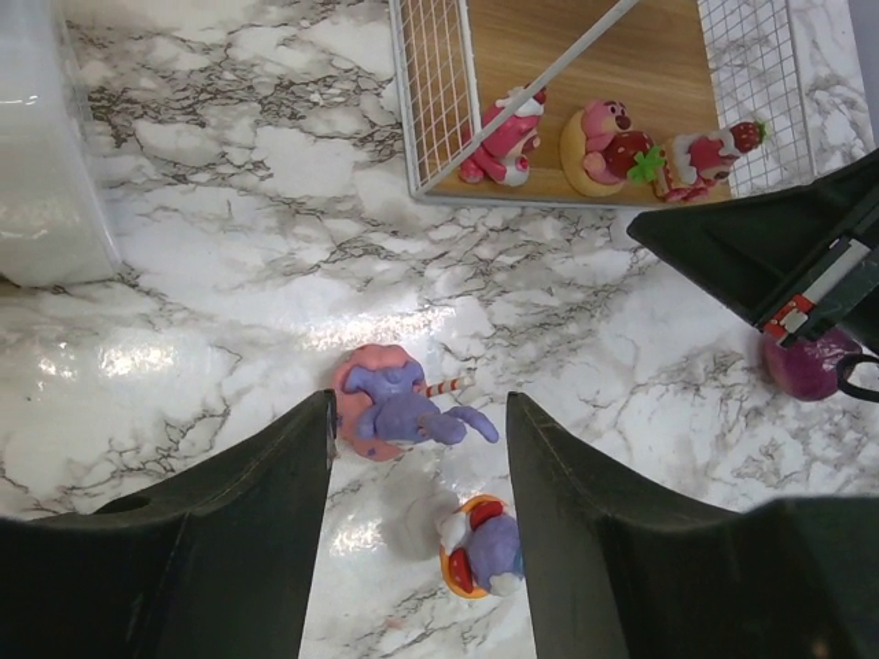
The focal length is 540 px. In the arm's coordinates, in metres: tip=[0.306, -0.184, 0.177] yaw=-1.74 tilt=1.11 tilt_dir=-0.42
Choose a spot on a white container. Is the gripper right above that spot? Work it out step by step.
White container: pixel (56, 240)
Spot straight below the gripper: (300, 417)
Error right in the picture ~ -0.105 m
Error up in the picture ~ 0.060 m
Picture right, in the arm's axes = (cos(yaw), sin(yaw)) = (cos(-1.74), sin(-1.74)) = (-0.168, -0.986)
Picture up, in the arm's axes = (-sin(yaw), cos(yaw)) = (0.986, -0.168)
Move = error right * picture right + error up * picture up = -0.105 * (-0.168, -0.986) + 0.060 * (0.986, -0.168) = (0.077, 0.093) m
Goal = tip + move = (0.306, -0.184) + (0.077, 0.093) = (0.383, -0.091) m
Distance to move = sqrt(0.077**2 + 0.093**2) = 0.121 m
Lined up (within 0.02 m)? 0.121 >= 0.02, so no
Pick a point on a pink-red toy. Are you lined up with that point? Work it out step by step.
Pink-red toy: pixel (499, 158)
Spot straight below the gripper: (300, 417)
Error right in the picture ~ 0.102 m
Error up in the picture ~ 0.152 m
Picture right, in the arm's axes = (cos(yaw), sin(yaw)) = (cos(-1.74), sin(-1.74)) = (-0.168, -0.986)
Picture up, in the arm's axes = (-sin(yaw), cos(yaw)) = (0.986, -0.168)
Move = error right * picture right + error up * picture up = 0.102 * (-0.168, -0.986) + 0.152 * (0.986, -0.168) = (0.133, -0.126) m
Goal = tip + move = (0.306, -0.184) + (0.133, -0.126) = (0.439, -0.310) m
Distance to move = sqrt(0.133**2 + (-0.126)**2) = 0.183 m
Lined up (within 0.02 m)? 0.183 >= 0.02, so no
